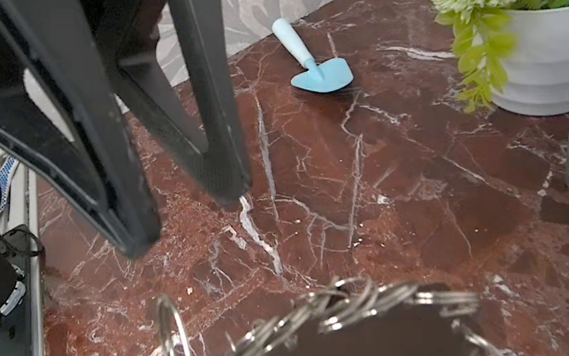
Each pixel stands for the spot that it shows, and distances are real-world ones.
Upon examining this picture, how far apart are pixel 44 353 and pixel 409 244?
34.4 cm

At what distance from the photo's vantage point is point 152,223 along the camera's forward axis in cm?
10.0

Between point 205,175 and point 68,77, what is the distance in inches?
2.01

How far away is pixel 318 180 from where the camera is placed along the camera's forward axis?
49.9 centimetres

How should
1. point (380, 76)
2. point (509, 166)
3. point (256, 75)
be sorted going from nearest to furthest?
point (509, 166) → point (380, 76) → point (256, 75)

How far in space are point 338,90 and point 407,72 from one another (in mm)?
81

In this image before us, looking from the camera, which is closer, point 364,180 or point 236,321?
point 236,321

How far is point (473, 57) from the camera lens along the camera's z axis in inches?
15.40

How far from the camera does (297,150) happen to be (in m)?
0.54

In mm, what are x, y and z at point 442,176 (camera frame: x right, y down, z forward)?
(138, -4, 466)

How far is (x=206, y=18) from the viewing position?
0.389ft

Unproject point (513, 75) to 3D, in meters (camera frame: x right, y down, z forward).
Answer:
(0.199, -0.089, 0.458)

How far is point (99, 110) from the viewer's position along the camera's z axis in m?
0.09

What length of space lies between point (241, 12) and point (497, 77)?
1.625 ft

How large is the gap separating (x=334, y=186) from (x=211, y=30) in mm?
377

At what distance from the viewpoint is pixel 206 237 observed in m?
0.48

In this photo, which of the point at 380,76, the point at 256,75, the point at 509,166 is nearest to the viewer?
the point at 509,166

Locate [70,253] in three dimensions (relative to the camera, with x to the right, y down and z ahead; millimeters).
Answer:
(-244, 82, 501)

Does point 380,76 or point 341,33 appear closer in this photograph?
point 380,76

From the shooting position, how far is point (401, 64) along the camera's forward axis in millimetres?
600

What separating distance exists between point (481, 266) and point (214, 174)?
32.3 centimetres

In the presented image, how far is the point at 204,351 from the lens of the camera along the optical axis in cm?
39.3
